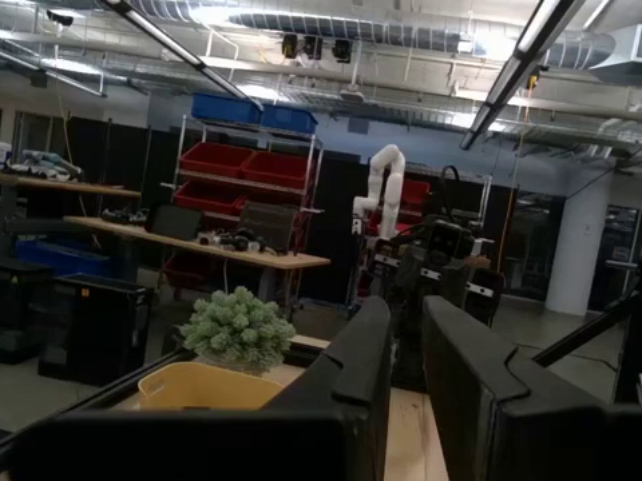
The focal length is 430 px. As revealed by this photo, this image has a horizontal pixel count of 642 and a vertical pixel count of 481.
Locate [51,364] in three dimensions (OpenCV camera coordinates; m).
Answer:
(-1.431, 0.662, 2.428)

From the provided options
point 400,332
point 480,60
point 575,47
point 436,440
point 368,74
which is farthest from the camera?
point 368,74

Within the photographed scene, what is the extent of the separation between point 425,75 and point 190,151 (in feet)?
7.173

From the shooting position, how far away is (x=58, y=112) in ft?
14.814

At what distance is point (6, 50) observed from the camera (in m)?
4.638

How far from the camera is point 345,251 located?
3520 millimetres

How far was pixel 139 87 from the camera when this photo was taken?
4581mm

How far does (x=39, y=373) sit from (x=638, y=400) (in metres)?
2.710

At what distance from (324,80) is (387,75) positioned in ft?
2.118

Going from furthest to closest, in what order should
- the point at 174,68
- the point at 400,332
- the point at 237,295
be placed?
the point at 174,68 > the point at 400,332 > the point at 237,295

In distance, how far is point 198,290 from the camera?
3.507 metres

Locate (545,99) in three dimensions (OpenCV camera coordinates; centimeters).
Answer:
(193.1, -121.7, 356.7)

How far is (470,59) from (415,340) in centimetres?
368.4

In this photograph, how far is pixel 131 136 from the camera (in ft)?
13.117

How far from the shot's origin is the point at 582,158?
413.9cm

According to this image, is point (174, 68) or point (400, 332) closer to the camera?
point (400, 332)

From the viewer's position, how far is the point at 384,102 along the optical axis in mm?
4183

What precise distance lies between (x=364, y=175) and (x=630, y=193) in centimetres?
278.7

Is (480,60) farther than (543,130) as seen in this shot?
No

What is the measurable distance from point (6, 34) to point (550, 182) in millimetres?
5469

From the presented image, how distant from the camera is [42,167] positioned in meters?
3.448

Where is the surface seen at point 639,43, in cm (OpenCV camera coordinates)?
(205.2, -127.2, 260.0)
